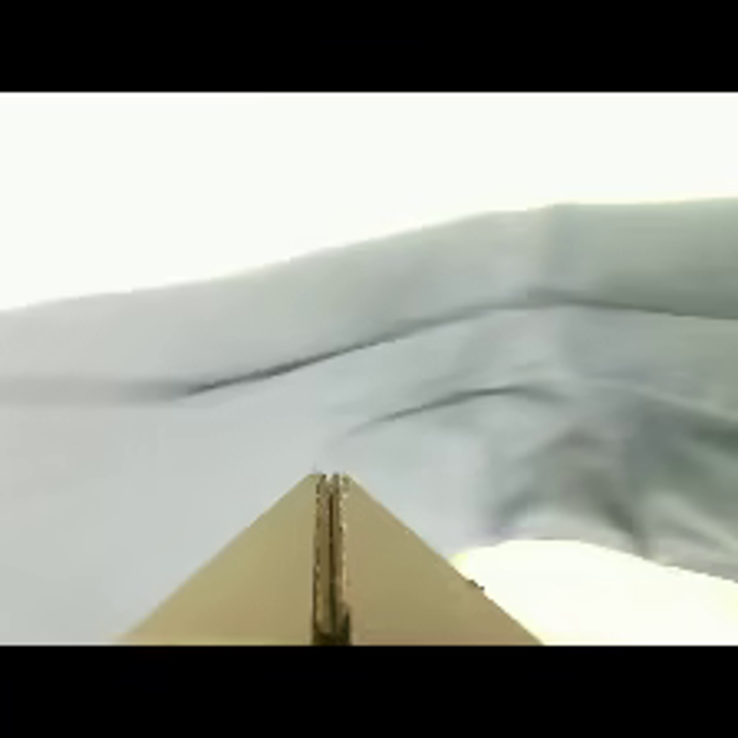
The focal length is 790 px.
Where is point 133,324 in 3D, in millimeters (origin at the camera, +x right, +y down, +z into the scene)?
(-83, -23, 313)

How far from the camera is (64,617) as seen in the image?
13.09 inches

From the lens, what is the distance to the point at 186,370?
1.073 ft

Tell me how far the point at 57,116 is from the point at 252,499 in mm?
173

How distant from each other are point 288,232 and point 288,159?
2.9 cm

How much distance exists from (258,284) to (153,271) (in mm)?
44

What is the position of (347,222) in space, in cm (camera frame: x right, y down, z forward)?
(0.2, -6.9, 34.1)

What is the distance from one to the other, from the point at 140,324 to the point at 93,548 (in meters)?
0.10

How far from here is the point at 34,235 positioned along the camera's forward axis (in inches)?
11.36

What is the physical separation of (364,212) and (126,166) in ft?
0.34

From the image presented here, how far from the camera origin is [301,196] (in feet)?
1.08

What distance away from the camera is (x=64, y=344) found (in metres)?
0.30

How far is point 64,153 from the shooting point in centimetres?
28.4

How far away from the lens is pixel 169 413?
12.96 inches

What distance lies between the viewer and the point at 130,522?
1.097ft

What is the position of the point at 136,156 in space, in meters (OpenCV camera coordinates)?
(-0.077, -0.084, 0.296)

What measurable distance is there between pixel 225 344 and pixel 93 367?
54 millimetres

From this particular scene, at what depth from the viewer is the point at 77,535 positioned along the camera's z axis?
0.33 metres
